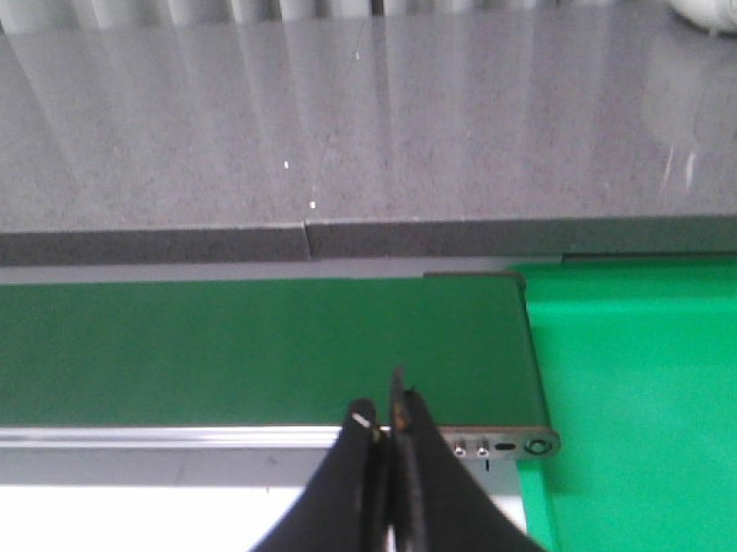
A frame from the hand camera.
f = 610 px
Input: How far ahead of the fingertips is the point seen at (651, 402), measured along the gripper's pointing direction?
Output: ~30.5 centimetres
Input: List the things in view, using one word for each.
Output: gripper, countertop, panel, strip
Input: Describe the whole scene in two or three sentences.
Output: A speckled grey stone-like surface runs across the top of the view, with a dark green panel edged by a metal strip below it. A bright green area fills the right side, and a white area lies along the bottom. Dark gripper fingers reach up from the bottom edge near the middle.
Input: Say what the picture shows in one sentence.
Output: The picture shows a dark gripper in front of a dark green panel with a metal edge, beneath a speckled grey surface and beside a bright green area.
Input: How far is the point seen at (651, 402) laterally from where the fingertips are?
Output: 20.4 centimetres right
